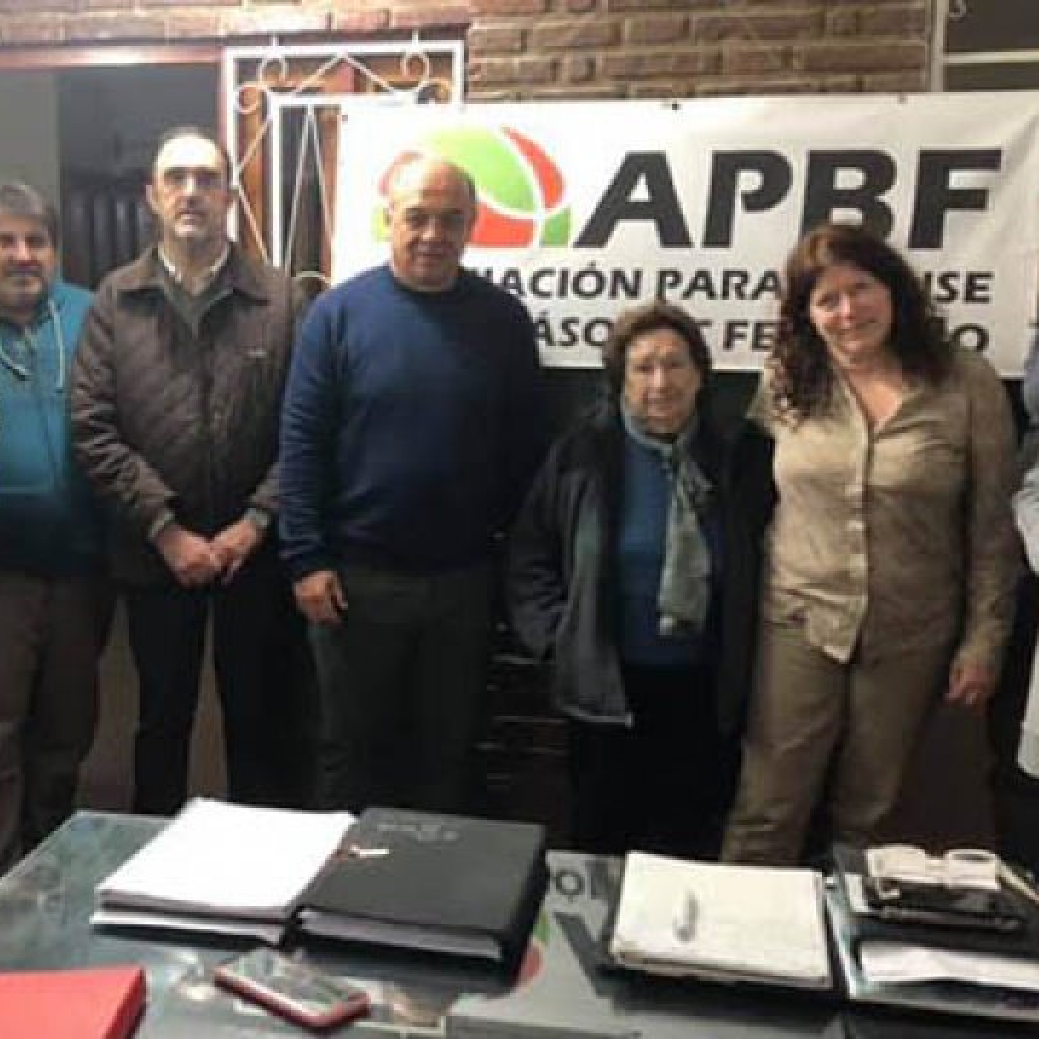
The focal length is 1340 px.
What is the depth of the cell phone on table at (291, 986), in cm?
128.0
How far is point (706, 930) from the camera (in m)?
1.374
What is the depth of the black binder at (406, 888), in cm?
140.9
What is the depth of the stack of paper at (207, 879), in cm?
149.7
